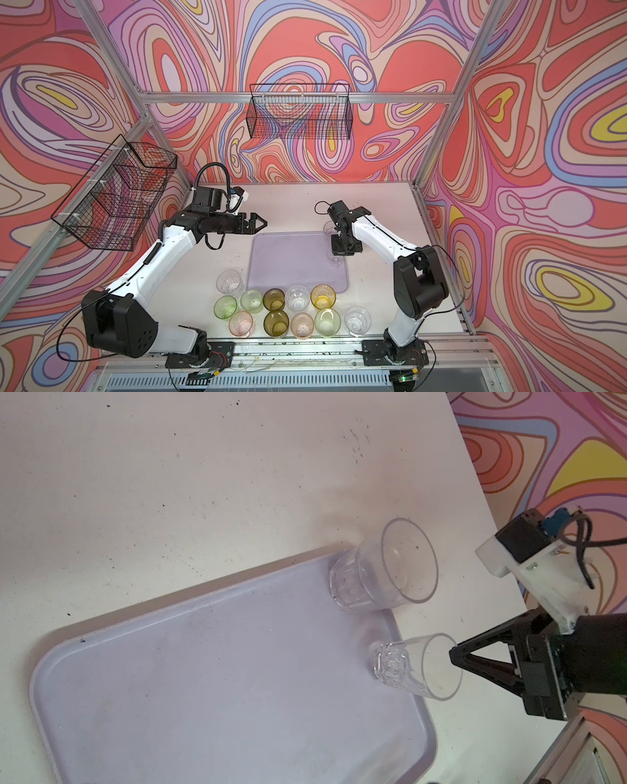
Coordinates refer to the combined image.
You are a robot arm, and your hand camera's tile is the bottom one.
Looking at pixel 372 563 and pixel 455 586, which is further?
pixel 455 586

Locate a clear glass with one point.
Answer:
[388,566]

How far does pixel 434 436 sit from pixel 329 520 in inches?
12.70

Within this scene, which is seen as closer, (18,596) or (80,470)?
(18,596)

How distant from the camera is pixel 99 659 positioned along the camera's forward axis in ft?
0.771

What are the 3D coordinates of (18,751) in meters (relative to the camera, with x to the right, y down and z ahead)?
(-0.204, 0.106, 0.192)

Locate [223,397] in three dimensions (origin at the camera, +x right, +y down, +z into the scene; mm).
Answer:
(-105, -201, 381)

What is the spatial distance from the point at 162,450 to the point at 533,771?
0.686 m

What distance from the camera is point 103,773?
21.8 centimetres

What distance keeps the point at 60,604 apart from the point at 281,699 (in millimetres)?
211

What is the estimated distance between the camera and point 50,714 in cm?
20.7

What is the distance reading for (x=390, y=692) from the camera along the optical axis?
0.421m

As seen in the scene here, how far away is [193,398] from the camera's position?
356mm

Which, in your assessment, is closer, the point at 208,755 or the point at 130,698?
the point at 130,698

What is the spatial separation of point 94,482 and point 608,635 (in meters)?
0.417

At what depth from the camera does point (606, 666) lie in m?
0.274

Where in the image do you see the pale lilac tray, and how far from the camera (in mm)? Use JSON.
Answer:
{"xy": [218, 736], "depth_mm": 278}

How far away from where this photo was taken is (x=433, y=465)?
0.617m

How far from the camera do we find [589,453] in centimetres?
64.3
